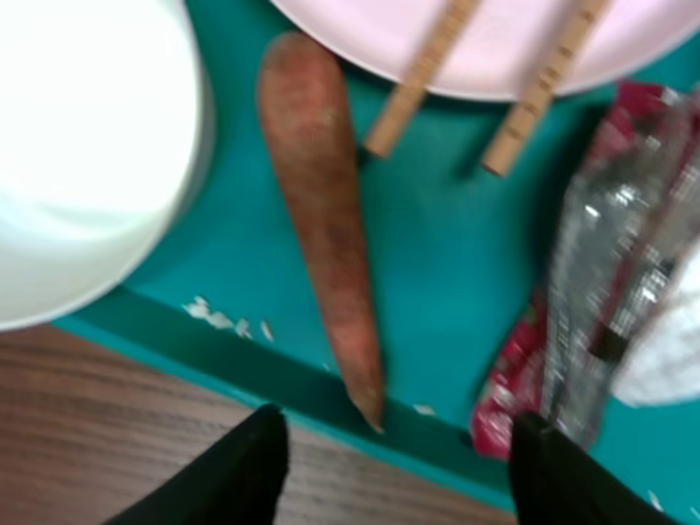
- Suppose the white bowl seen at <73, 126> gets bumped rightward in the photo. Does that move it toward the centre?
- Yes
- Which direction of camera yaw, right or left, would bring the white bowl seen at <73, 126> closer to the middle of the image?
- Left
